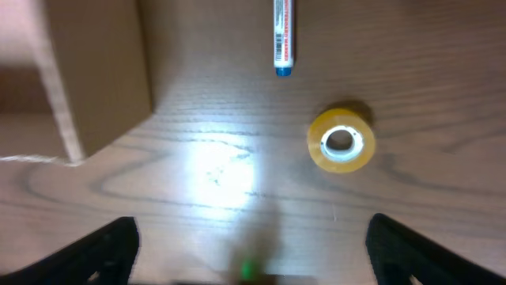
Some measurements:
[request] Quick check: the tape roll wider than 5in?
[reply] no
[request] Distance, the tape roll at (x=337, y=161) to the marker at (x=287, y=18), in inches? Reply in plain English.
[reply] I get 5.0in.
